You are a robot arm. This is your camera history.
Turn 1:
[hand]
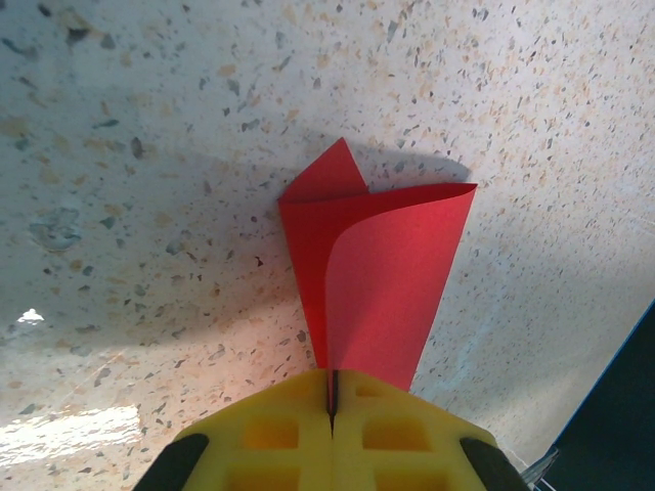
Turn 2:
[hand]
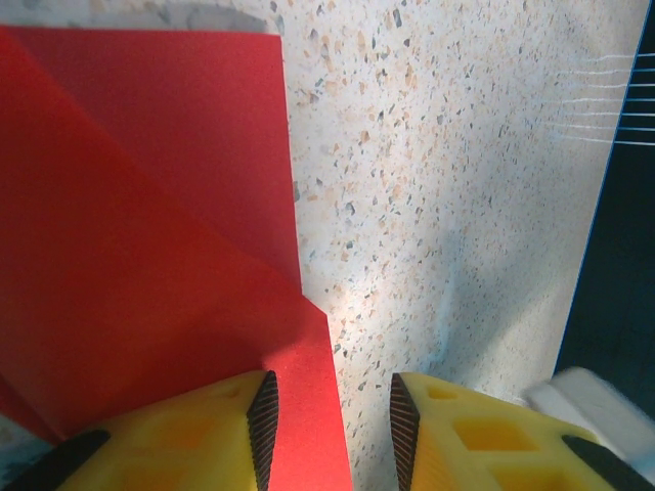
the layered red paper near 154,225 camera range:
6 centimetres.
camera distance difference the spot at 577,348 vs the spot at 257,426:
50 centimetres.
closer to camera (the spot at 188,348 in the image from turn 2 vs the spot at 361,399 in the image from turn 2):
The spot at 188,348 in the image from turn 2.
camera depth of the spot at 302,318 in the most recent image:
10 centimetres.
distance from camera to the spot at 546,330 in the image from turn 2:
42 centimetres.
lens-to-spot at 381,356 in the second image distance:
14 centimetres.
